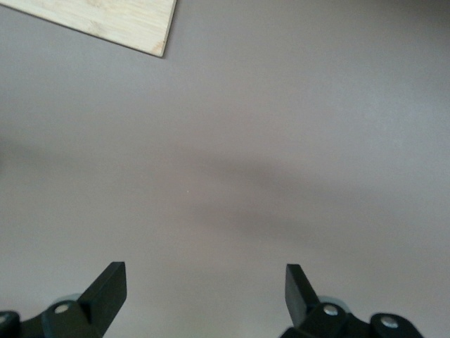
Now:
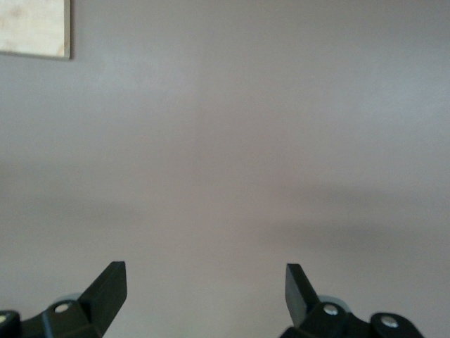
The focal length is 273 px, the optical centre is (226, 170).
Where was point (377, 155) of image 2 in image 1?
[432, 208]
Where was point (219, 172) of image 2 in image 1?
[291, 202]
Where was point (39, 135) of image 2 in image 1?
[106, 132]
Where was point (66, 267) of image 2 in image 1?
hidden
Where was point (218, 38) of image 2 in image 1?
[325, 72]
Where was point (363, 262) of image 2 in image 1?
[395, 297]
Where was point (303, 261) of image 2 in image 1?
[344, 291]
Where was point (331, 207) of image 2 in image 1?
[382, 247]
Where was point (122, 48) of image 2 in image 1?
[225, 58]
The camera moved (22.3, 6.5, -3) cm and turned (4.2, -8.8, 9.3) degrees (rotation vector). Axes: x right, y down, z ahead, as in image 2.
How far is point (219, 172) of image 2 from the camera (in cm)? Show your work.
Same point in image 1: (291, 202)
Lens distortion: small
Corrected for the turn = (291, 202) rotated by (-4.2, 8.8, -9.3) degrees = (345, 209)
Parallax in x = 345 - 219 = 126 px
Pixels from centre = 345 - 226 = 119 px
Depth = (focal length * move right - pixels from centre * move ahead) / parallax = (273 * 22.3 - 119 * (-3)) / 126 = (6087.9 - (-357)) / 126 = 6444.9 / 126 = 51.1 cm
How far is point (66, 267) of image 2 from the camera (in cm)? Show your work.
Same point in image 1: hidden, so can't triangulate
Estimated depth ~ 56.2 cm
